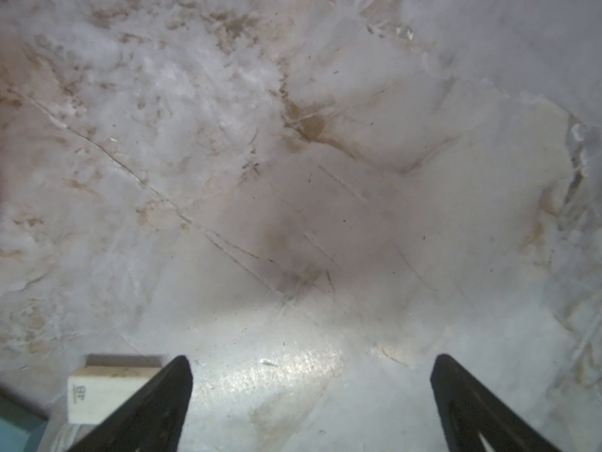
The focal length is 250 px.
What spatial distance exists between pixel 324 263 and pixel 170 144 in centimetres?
9.8

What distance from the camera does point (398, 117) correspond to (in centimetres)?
12.4

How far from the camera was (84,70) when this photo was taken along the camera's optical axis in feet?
0.447

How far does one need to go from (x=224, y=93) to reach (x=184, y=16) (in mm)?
41

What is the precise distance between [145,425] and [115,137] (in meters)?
0.126

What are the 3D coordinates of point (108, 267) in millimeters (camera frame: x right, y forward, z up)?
(-102, 141, -21)

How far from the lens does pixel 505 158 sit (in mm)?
121

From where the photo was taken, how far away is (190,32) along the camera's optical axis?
131 mm

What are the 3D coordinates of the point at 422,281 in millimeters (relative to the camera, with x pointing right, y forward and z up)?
(63, 128, -27)

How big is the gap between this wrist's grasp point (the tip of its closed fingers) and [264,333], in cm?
4.8

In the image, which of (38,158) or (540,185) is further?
(38,158)

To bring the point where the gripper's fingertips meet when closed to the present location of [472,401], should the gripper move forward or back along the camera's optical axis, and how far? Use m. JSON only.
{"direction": "back", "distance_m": 0.025}

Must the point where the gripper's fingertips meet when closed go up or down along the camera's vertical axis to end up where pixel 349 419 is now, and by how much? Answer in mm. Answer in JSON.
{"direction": "down", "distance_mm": 46}

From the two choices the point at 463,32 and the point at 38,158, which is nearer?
the point at 463,32

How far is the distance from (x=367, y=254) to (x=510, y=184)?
0.078m

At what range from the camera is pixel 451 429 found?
8.2cm

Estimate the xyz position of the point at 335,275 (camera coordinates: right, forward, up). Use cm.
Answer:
(1.8, 13.1, -2.4)

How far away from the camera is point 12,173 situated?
14.3cm

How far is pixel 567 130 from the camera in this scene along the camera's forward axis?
0.387 ft

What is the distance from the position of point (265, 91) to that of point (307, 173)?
4.4 centimetres

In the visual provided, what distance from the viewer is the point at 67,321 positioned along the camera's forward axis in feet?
0.475

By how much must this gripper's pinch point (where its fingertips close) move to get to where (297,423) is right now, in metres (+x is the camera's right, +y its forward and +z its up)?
(-0.007, 0.042, -0.049)

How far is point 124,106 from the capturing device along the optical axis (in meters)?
0.136

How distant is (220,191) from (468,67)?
0.450ft
